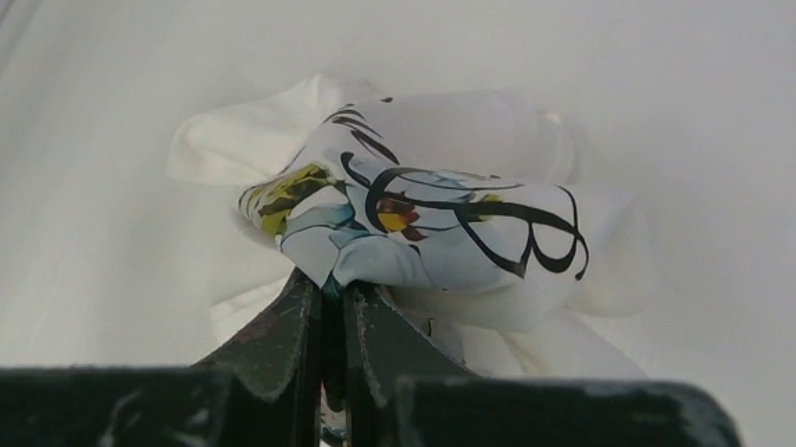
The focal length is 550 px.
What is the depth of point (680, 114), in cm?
37.7
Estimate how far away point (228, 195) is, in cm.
44.0
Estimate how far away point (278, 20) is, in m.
0.471
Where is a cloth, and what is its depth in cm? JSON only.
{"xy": [377, 189], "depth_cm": 13.8}
